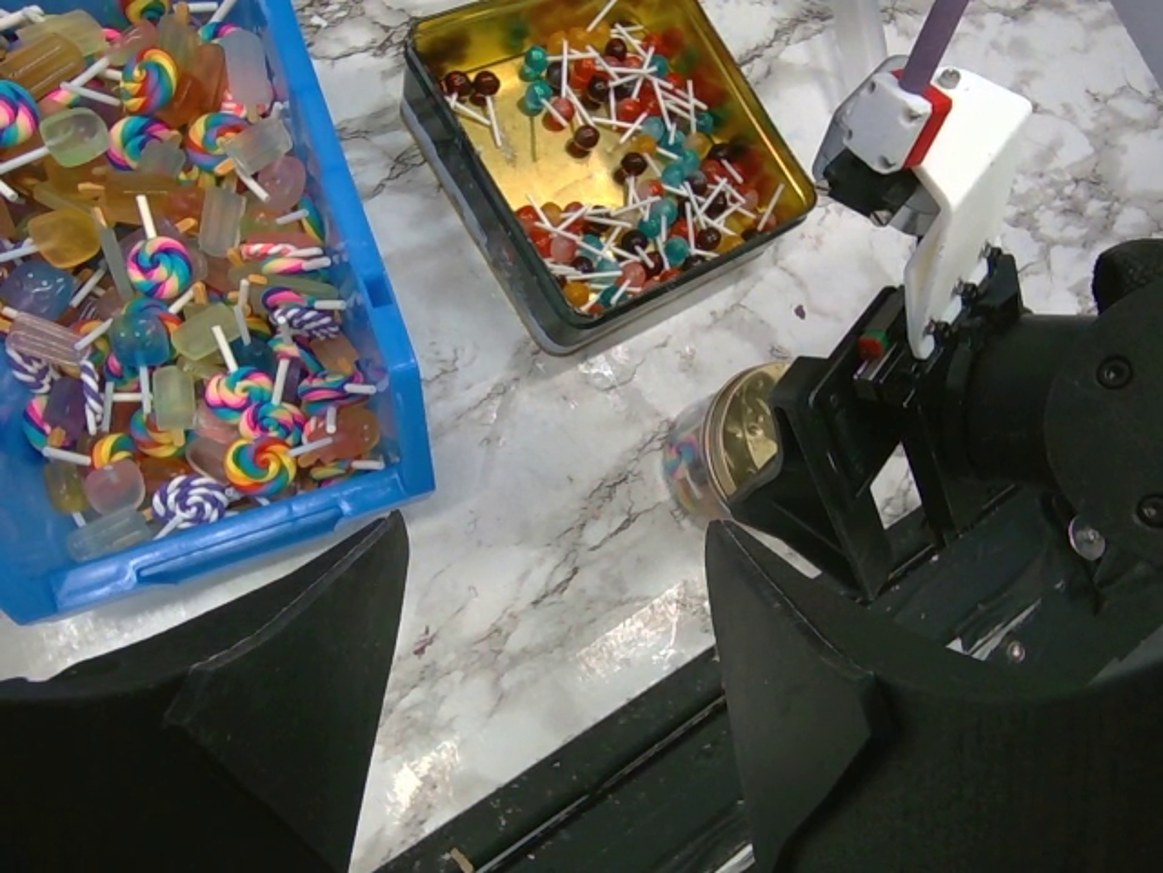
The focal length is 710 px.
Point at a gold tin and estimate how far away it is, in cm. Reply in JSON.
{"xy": [467, 200], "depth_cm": 36.7}
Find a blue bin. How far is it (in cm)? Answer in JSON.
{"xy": [393, 364], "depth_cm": 24.6}
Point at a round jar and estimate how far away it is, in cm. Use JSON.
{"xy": [695, 471], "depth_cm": 35.9}
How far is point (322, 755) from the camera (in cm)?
10.2
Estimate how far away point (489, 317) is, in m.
0.378
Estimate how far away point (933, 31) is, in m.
0.169
